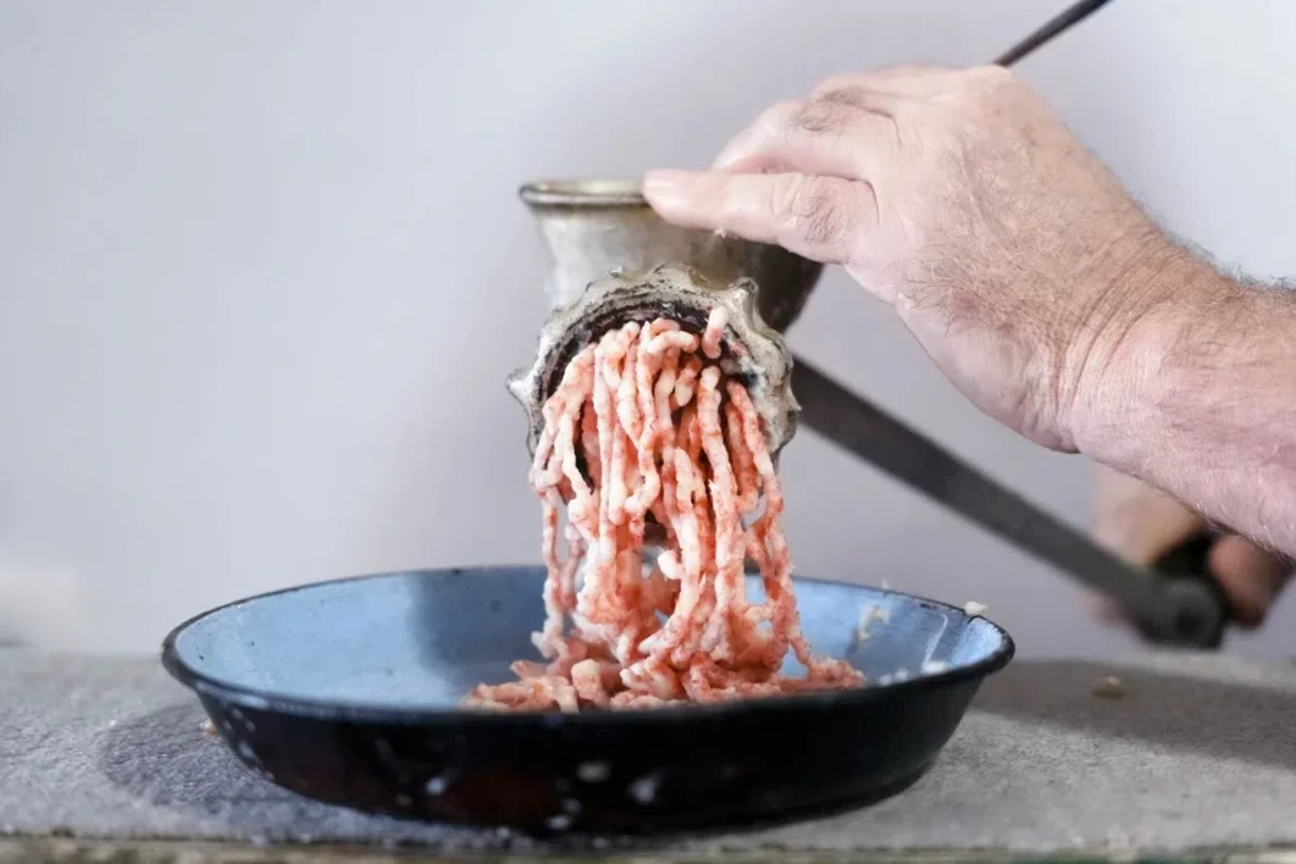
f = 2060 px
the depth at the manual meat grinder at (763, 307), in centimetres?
66.2
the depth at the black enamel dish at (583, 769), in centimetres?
51.8
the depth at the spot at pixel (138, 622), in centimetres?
84.6
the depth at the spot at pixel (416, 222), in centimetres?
81.7
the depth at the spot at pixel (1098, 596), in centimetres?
83.1
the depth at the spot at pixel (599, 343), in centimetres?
61.3
